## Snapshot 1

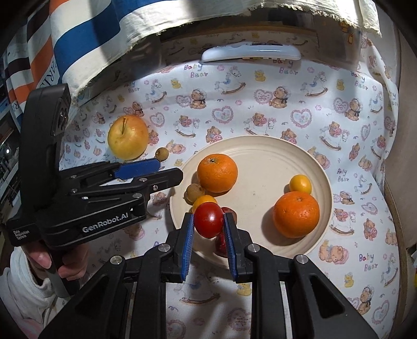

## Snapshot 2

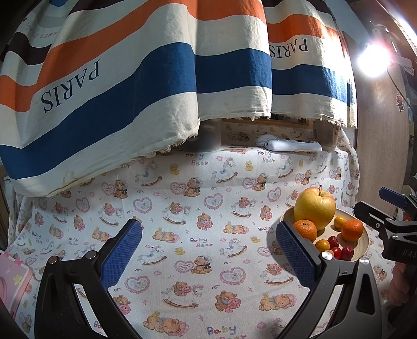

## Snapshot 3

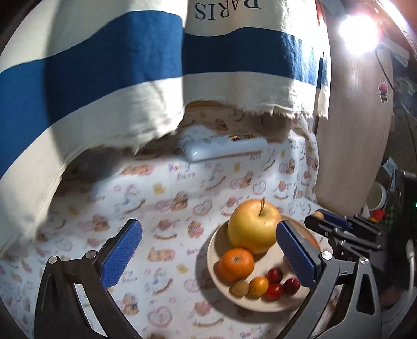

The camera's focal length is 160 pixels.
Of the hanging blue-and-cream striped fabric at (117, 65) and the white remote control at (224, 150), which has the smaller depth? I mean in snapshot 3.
The hanging blue-and-cream striped fabric.
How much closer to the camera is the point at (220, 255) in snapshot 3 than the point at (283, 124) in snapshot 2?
19.7 cm.
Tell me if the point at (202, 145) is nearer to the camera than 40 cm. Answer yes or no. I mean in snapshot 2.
Yes.
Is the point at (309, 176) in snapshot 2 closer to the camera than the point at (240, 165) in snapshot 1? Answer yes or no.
No.
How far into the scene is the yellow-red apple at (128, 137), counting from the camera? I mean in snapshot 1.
25.4 cm.
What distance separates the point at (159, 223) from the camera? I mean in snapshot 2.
27.9 cm.
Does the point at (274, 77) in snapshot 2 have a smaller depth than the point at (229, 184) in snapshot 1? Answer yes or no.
No.
